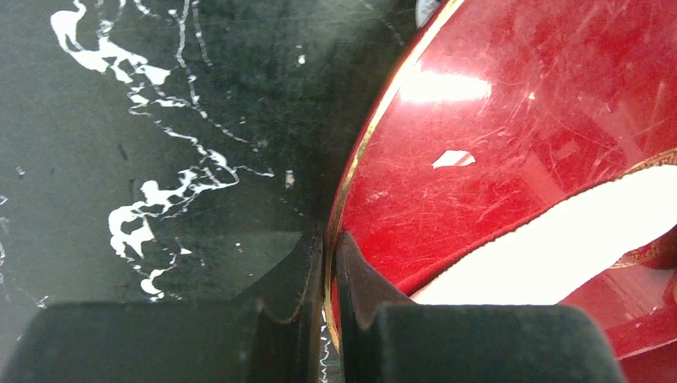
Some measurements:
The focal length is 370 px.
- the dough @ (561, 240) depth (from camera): 168mm
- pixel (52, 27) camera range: 100mm
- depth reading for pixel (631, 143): 143mm
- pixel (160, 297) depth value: 168mm
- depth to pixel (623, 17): 114mm
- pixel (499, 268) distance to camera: 172mm
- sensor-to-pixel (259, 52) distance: 111mm
